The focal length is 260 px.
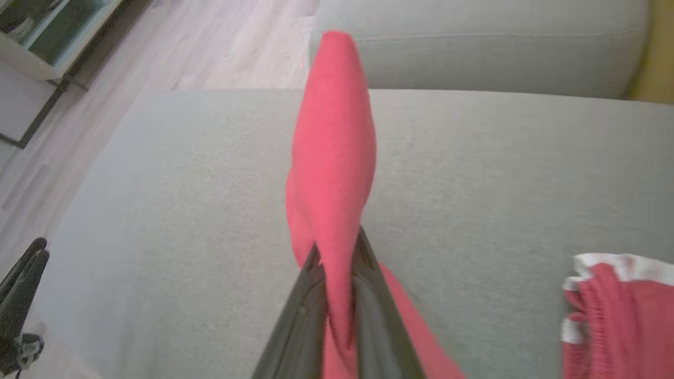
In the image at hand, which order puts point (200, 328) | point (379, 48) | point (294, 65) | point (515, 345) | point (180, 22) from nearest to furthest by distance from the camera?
point (515, 345) → point (200, 328) → point (379, 48) → point (294, 65) → point (180, 22)

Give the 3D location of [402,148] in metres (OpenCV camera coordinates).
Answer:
(0.075, -0.071, 0.300)

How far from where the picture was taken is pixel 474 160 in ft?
0.885

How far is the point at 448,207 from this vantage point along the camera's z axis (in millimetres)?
257

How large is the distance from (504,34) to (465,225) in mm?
333

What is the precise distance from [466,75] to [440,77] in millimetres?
43

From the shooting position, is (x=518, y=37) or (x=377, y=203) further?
(x=518, y=37)

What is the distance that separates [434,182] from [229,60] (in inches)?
48.61

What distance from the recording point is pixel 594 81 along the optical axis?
1.226 ft

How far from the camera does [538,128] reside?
0.883 ft

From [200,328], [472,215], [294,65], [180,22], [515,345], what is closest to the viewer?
[515,345]

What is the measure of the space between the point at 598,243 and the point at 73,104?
2382 mm

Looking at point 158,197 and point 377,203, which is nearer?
point 377,203

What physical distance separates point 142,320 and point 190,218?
148 mm

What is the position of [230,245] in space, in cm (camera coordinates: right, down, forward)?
(-13.2, 4.4, 32.0)

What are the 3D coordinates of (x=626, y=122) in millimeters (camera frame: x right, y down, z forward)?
(297, -89, 250)

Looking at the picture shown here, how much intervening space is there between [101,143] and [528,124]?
1709 mm

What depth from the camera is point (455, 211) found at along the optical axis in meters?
0.254

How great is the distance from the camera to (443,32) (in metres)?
0.408

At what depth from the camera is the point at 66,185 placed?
1.235m

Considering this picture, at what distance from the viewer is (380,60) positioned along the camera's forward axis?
0.473 metres

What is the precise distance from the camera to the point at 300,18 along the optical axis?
1105 millimetres
